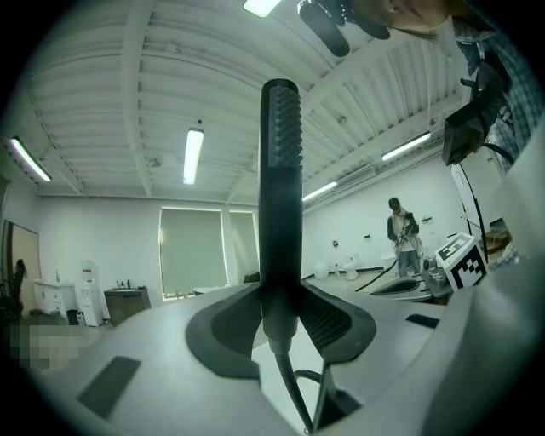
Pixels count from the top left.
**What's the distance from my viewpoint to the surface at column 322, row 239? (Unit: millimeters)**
about 4658 millimeters

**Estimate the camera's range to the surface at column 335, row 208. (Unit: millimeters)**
about 4234 millimeters

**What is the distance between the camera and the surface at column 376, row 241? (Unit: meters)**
about 3.186 meters

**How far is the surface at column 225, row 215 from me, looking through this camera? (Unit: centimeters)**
about 361.1 centimeters

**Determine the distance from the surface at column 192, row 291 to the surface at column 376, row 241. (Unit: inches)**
about 201.9 inches

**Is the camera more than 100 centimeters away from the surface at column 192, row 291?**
yes

